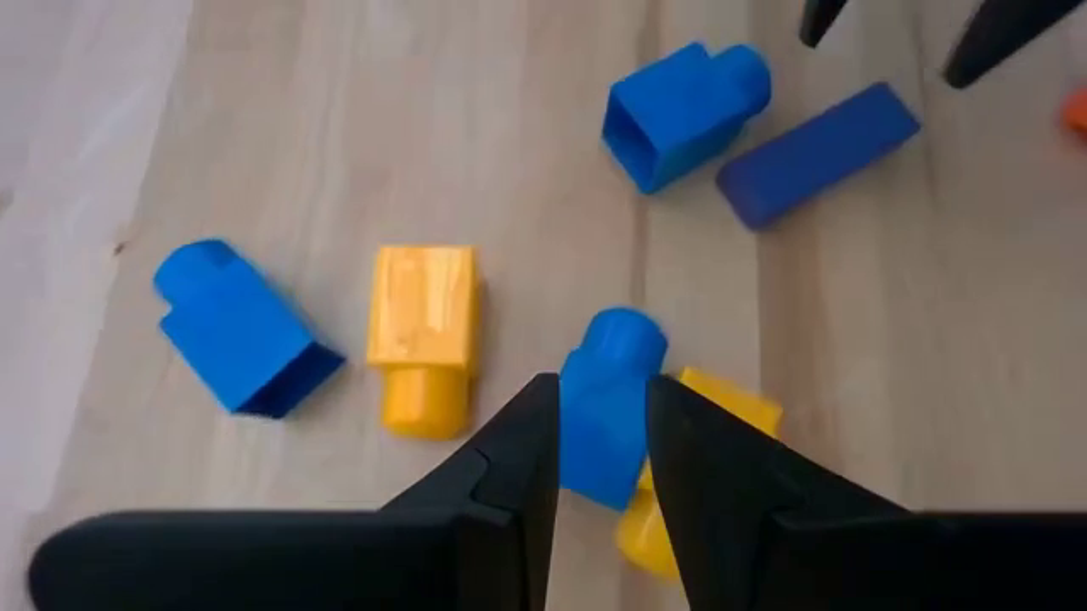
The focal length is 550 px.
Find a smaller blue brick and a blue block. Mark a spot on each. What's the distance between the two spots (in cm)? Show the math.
Smaller blue brick: pixel (824, 151), depth ≈ 20.2 cm
Blue block: pixel (240, 336), depth ≈ 16.2 cm
Offset in the image plane ≈ 20.5 cm
Depth offset = 20.2 - 16.2 = 4.0 cm
Distance = sqrt(offset in the image plane^2 + depth offset^2) = sqrt(20.5^2 + 4.0^2) = 20.9 cm
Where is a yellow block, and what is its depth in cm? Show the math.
Position in the image: (425, 299)
Edge pixels: (418, 436), (426, 246)
Apparent size = sqrt((426 - 418)^2 + (436 - 246)^2) = 190 px
Actual size ≈ 5.8 cm
Depth = focal length * actual size / apparent size = 550 * 5.8 / 190 = 16.8 cm
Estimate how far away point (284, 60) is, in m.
0.223
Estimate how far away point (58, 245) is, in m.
0.199
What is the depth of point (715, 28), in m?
0.234
